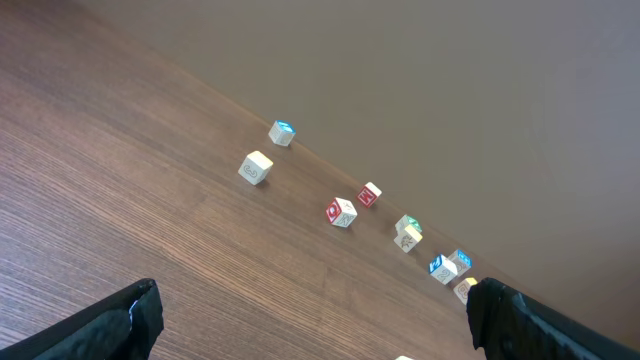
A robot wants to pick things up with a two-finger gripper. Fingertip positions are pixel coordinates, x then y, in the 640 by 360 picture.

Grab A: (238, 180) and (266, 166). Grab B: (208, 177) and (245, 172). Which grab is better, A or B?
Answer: A

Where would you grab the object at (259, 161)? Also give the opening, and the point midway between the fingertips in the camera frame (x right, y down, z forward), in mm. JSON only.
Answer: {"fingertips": [[238, 160], [268, 184]], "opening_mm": 53, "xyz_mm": [-92, -11, 442]}

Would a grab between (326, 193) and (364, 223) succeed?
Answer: No

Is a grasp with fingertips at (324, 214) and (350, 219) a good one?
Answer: Yes

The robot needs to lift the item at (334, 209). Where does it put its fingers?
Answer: [[329, 200], [348, 235]]

